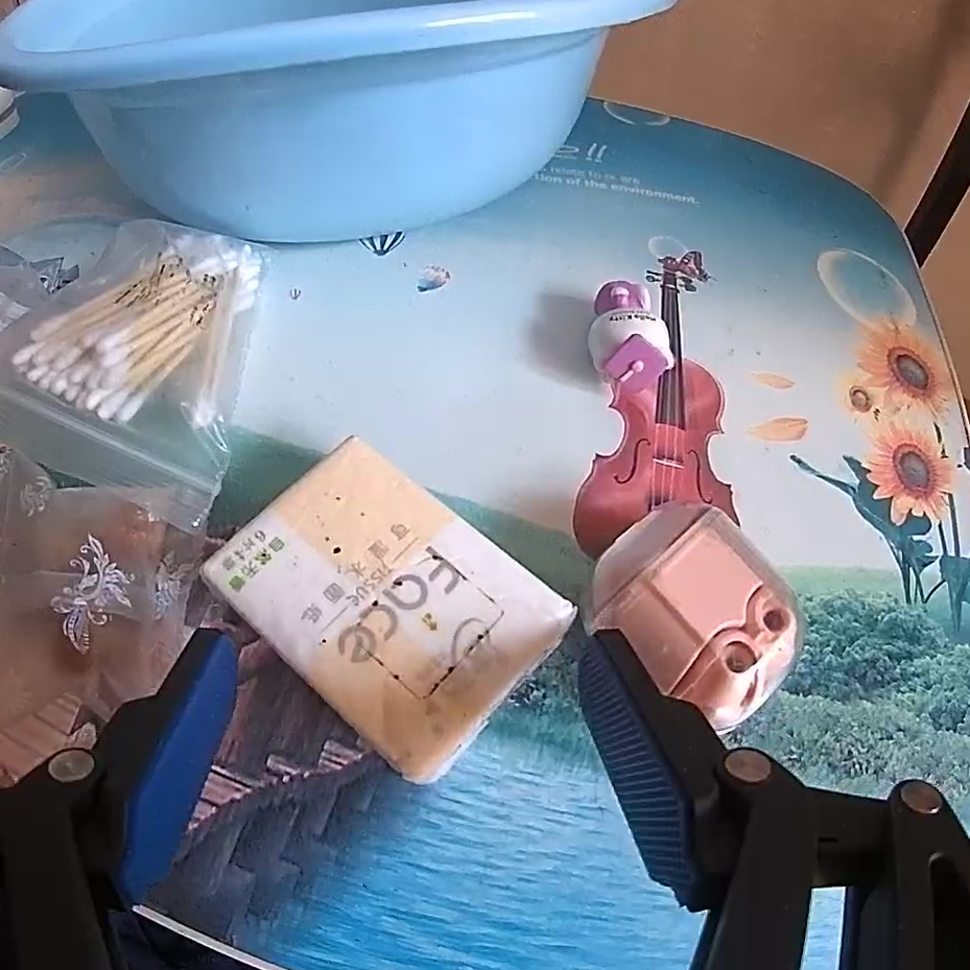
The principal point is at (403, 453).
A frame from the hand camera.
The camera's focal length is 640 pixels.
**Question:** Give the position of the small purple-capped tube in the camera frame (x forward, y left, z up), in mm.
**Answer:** [159, -59, 33]

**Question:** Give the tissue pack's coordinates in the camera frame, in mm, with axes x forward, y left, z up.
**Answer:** [122, 4, -25]

